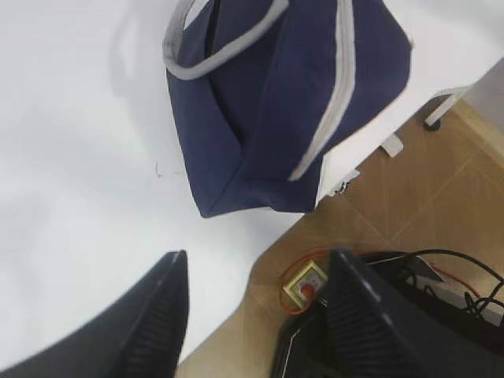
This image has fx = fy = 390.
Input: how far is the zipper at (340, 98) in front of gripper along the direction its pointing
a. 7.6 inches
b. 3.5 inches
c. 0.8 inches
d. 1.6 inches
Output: a
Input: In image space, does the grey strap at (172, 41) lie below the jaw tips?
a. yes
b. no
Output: b
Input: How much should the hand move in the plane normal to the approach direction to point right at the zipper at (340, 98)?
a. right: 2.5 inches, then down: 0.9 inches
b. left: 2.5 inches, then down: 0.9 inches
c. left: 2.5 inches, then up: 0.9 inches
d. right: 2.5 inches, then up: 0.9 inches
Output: d
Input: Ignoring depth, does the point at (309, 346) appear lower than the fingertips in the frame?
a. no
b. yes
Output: b
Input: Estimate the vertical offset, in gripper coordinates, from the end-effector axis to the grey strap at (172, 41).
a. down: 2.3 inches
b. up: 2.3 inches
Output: b
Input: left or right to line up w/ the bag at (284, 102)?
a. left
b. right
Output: b
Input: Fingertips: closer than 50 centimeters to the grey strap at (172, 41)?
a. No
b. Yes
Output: b
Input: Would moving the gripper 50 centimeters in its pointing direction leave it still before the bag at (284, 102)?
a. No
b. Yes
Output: a
